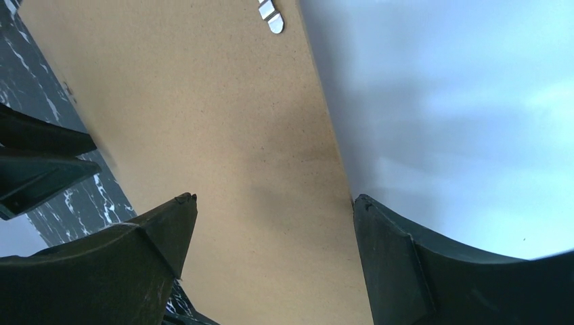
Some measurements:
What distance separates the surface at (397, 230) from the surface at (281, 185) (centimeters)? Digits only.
11.0
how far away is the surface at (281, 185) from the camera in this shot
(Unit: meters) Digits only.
0.196
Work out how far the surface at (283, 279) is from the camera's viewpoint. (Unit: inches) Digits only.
9.8
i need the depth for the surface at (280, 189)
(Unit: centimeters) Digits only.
19.7
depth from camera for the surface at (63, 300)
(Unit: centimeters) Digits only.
6.1
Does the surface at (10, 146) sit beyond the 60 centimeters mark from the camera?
No.
